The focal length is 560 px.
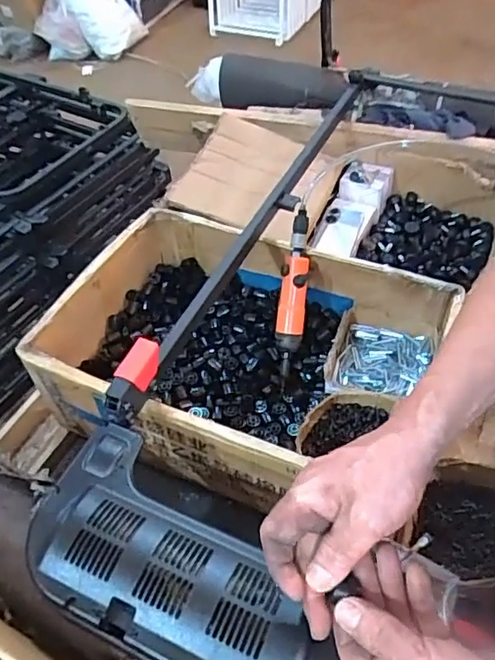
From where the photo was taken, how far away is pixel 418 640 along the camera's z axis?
0.35 meters

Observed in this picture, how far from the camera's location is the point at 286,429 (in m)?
0.81

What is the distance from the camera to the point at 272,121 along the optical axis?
1100 millimetres

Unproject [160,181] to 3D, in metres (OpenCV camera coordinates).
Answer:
(-0.282, -0.482, 1.816)

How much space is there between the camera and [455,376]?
40.6cm

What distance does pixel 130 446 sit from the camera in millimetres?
565

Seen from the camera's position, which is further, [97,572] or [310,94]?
[310,94]

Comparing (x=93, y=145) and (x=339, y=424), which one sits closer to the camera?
(x=339, y=424)

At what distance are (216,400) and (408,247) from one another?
0.47 m

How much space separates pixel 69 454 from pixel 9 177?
4.478 feet

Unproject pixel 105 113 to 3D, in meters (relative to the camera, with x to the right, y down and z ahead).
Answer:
(-0.446, -0.682, 1.765)

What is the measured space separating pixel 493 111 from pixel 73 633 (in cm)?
102.7

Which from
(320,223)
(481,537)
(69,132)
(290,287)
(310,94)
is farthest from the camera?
(69,132)

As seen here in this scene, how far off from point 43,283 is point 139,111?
63.8cm

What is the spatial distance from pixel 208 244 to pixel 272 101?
1.485ft

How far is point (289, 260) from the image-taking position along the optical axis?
2.677 feet

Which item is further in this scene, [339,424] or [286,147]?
[286,147]

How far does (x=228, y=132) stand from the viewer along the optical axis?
3.622ft

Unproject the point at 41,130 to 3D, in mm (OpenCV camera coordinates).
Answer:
(-743, -723, 2033)

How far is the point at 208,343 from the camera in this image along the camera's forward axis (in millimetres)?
890

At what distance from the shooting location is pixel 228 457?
657mm

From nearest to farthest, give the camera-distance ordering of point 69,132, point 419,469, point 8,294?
point 419,469 → point 8,294 → point 69,132

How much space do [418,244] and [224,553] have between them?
727mm
